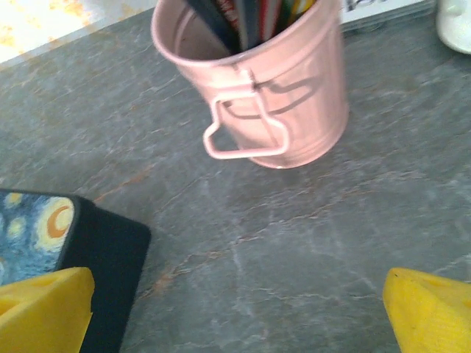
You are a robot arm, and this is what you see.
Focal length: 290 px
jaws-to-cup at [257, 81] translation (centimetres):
right by 0.8 / up by 5.4 / forward by 6.4
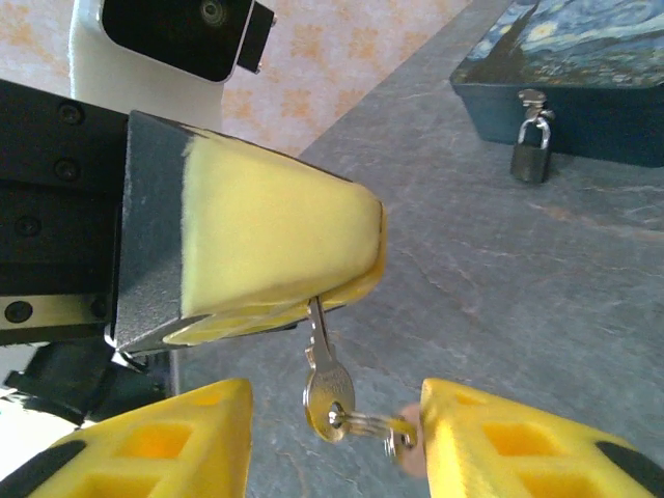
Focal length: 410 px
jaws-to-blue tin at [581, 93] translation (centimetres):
right by 16.7 / up by 4.6 / forward by 22.4
